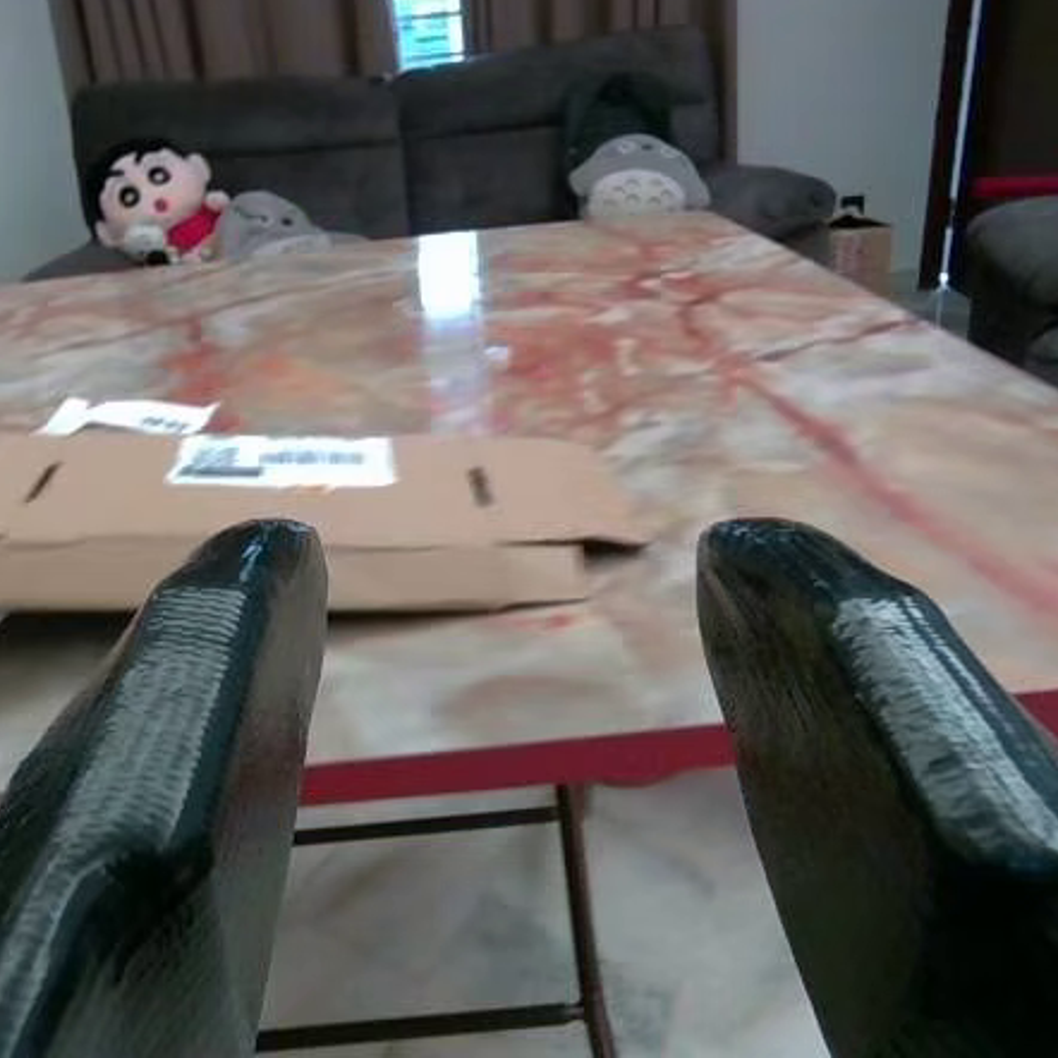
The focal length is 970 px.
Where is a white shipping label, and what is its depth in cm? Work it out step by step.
Location: (216, 460)
Endpoints: (178, 461), (393, 461)
Apparent span = 393 - 178 = 215 px
Physical span ≈ 9.6 cm
Distance from the camera = focal length · physical span / apparent span = 970 · 9.6 / 215 = 43.3 cm
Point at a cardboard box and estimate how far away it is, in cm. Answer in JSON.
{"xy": [77, 520], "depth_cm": 36.2}
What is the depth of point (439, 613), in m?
0.358
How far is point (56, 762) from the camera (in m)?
0.060
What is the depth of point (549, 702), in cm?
30.3
